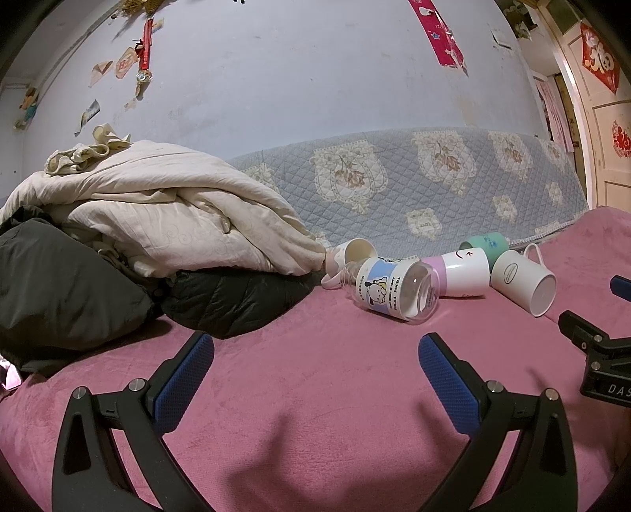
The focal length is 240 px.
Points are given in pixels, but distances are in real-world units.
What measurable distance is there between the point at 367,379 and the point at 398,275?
0.440 feet

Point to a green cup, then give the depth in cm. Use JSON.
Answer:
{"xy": [487, 246], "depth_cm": 37.4}

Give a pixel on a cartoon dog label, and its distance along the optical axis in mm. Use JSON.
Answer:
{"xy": [396, 290], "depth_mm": 278}

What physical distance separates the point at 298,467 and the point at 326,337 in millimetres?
177

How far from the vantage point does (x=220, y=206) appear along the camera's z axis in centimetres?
36.6

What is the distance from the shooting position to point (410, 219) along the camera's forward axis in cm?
57.6

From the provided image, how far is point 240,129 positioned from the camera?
0.66m

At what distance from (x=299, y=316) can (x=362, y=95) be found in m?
0.68

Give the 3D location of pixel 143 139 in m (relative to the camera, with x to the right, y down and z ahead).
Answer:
(-0.663, -0.482, 0.677)

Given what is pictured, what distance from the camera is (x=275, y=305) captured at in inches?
14.42

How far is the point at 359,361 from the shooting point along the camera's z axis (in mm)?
232

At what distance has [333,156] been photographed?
60.3 cm

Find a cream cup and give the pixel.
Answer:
[355,254]

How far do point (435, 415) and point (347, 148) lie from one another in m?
0.62

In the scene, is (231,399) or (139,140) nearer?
(231,399)

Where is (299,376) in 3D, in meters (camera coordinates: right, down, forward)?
(-0.015, 0.112, 0.220)

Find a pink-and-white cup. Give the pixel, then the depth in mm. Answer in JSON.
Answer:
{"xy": [460, 272], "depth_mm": 309}

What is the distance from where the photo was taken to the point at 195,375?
0.284ft

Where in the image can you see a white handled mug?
(523,282)

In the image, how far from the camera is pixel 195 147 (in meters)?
0.68

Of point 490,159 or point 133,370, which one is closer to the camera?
point 133,370

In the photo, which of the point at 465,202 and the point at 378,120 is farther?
the point at 378,120
